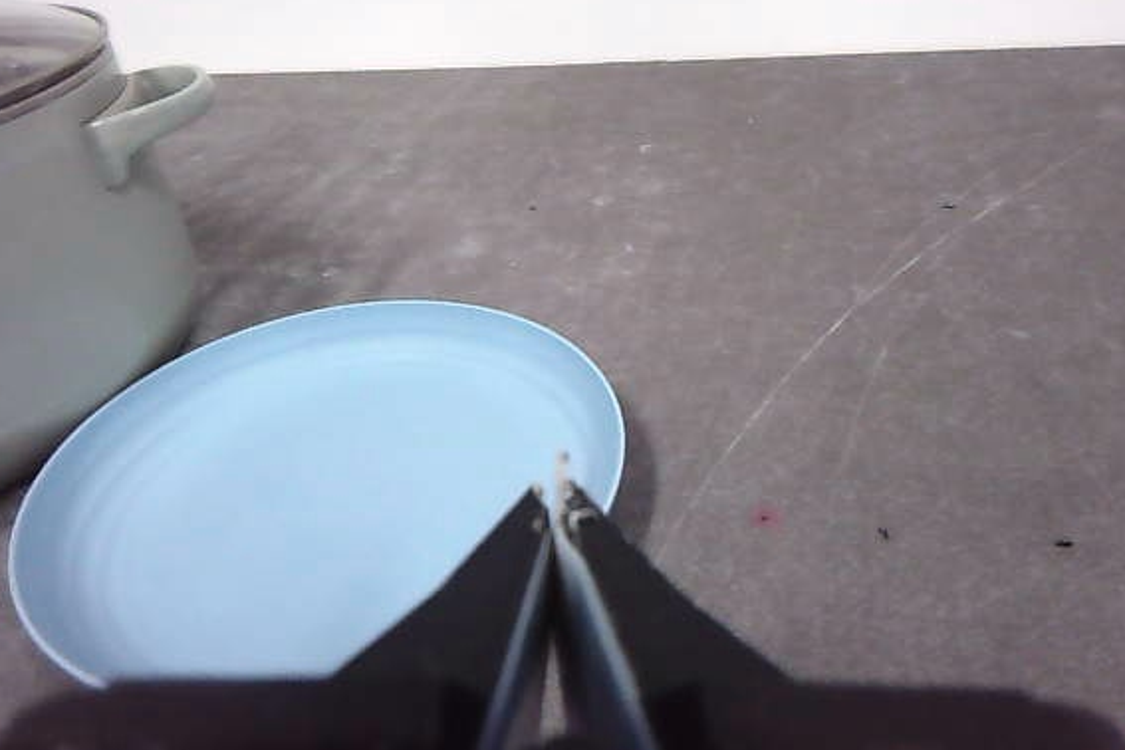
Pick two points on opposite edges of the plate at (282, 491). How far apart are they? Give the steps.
Physical span ≈ 20.1 cm
Opposite edges: (38, 643), (556, 335)
Apparent span = sqrt((556 - 38)^2 + (643 - 335)^2) = 603 px
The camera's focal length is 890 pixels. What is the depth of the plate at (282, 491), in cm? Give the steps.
Depth = focal length * physical span / apparent span = 890 * 20.1 / 603 = 29.7 cm
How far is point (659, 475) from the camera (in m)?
0.32
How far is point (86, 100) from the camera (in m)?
0.33
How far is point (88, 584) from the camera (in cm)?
28.3
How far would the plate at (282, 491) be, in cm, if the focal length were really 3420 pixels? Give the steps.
Depth = focal length * physical span / apparent span = 3420 * 20.1 / 603 = 114.0 cm
